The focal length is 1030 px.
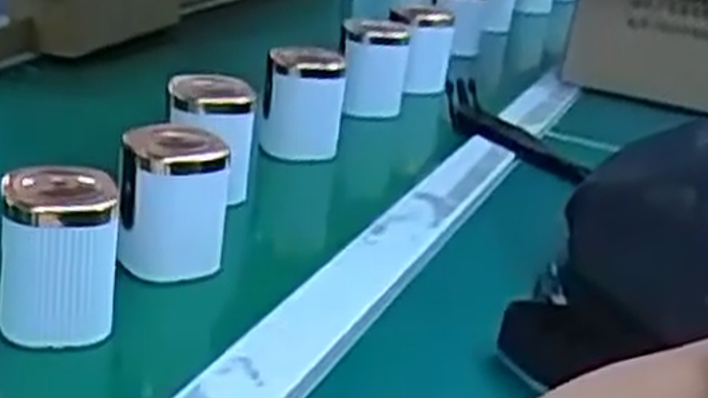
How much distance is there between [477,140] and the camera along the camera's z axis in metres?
0.816

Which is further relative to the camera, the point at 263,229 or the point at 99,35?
the point at 99,35

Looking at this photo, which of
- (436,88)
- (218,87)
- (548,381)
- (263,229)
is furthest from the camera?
(436,88)

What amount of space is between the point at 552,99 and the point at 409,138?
0.438 feet

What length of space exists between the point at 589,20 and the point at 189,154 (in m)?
0.571

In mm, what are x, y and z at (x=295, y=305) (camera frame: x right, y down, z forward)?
(-30, 54, 528)

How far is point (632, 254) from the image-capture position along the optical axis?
56.9cm

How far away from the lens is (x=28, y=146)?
0.880 m

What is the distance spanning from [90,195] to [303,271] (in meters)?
0.410

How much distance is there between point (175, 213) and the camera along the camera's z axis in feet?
1.745

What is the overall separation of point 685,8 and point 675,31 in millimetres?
32

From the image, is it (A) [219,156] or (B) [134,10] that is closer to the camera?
(A) [219,156]

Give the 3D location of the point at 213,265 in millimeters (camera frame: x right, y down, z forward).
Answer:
(-76, 35, 551)

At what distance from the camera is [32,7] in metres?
0.901

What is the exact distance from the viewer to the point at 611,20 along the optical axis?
0.997 meters

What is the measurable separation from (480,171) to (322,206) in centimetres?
12.5

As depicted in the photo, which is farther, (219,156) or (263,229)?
(263,229)

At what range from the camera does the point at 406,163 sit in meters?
0.987

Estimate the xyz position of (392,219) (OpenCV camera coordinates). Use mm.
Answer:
(22, 13, 643)

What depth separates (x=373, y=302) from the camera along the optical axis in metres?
0.545

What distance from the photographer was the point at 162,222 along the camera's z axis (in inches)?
20.86

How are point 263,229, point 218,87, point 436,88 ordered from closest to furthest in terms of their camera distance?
point 218,87
point 263,229
point 436,88

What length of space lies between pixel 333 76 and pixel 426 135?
0.850ft
